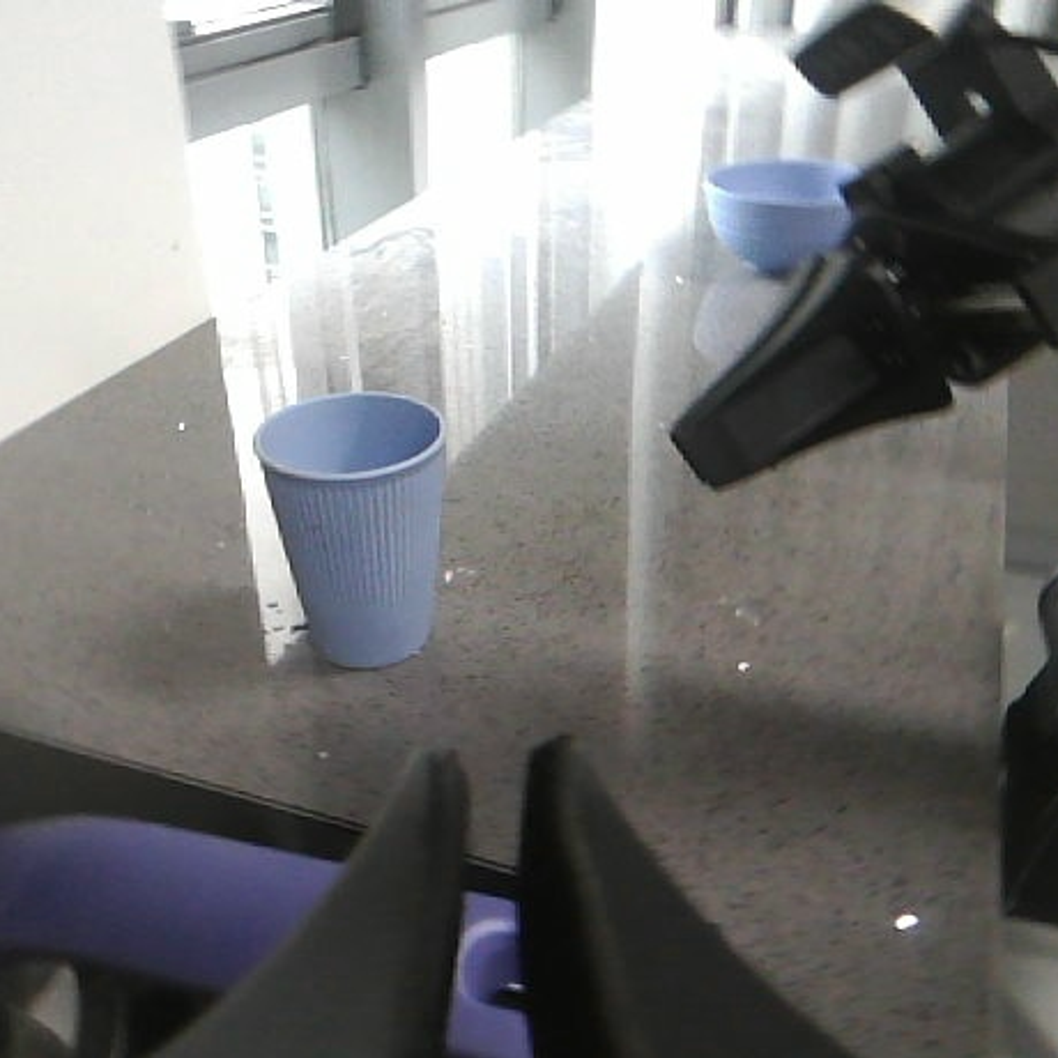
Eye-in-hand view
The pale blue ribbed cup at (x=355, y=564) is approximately 6.9 centimeters in width.
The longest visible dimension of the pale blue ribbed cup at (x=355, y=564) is 12.4 centimeters.
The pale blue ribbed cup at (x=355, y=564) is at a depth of 48.3 centimeters.
